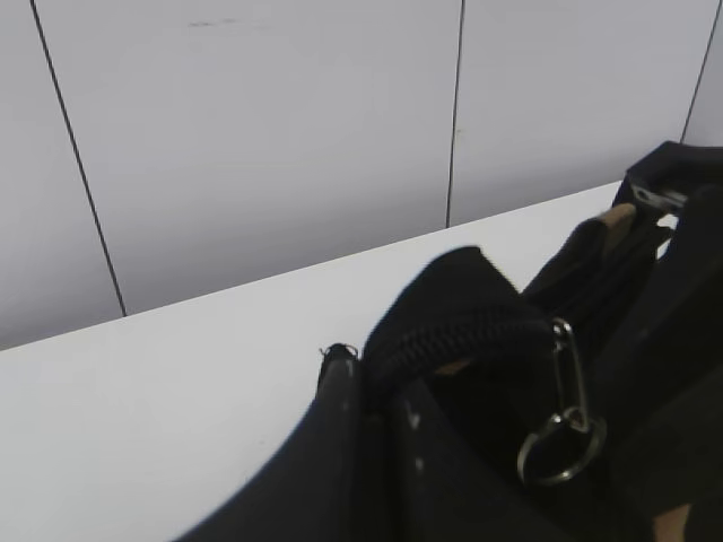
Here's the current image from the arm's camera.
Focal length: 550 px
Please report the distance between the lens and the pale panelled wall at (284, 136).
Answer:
around 554 mm
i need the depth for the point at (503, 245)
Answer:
around 587 mm
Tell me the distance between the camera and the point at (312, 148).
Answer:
around 573 mm
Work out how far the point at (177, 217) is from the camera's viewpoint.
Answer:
around 547 mm
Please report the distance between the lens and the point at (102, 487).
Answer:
around 357 mm
